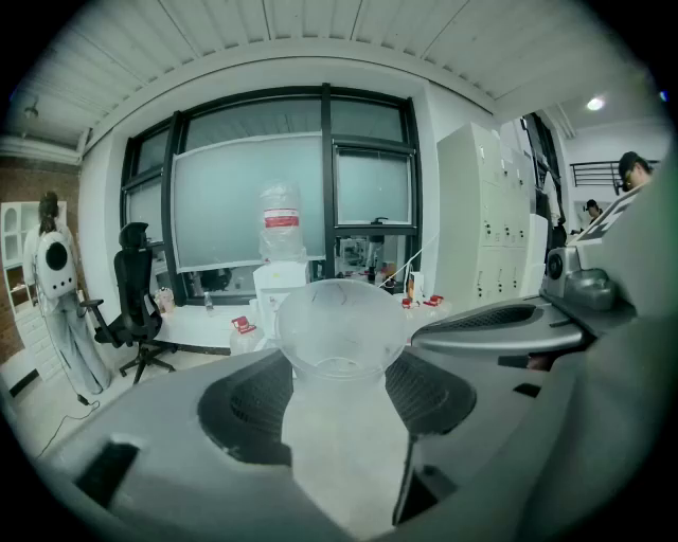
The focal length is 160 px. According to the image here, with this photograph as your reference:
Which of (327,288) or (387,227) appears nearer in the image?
(327,288)

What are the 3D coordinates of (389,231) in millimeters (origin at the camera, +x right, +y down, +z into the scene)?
(485, -374, 1495)

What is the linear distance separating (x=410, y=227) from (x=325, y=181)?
3.052ft

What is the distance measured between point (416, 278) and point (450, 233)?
0.48 metres

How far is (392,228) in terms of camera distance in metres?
1.49

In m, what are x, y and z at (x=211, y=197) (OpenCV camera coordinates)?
(-1.211, -0.685, 1.200)

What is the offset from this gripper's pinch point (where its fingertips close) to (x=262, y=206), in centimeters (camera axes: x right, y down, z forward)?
(-43.4, -40.0, 69.0)

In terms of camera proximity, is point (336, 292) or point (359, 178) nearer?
point (336, 292)

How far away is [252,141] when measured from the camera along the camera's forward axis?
1152 mm

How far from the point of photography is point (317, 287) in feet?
0.33

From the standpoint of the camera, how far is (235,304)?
141.4 cm

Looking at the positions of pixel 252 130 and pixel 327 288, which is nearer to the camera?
pixel 327 288

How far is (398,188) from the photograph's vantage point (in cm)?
145.8

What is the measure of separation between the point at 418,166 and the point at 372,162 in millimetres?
485

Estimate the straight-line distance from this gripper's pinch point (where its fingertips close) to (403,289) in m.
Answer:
1.53

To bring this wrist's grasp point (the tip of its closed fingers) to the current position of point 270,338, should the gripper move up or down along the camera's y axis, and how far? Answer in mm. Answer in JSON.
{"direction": "down", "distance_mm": 388}

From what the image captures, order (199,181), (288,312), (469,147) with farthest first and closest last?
(199,181)
(469,147)
(288,312)

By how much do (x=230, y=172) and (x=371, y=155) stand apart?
4.413ft

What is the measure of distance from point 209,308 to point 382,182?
1.97 metres

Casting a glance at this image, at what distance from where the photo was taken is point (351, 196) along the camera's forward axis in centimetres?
139.2

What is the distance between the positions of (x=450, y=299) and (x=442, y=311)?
0.16 metres

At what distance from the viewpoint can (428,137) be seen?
1.14 meters

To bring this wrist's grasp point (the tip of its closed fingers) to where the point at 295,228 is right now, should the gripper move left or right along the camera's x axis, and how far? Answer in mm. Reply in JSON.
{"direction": "left", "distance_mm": 260}

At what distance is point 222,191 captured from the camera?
121.1 cm

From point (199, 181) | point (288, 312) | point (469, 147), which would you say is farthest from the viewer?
point (199, 181)

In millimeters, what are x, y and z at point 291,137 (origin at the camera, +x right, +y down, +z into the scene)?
(-443, -1238, 1207)

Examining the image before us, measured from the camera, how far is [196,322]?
1.09 m
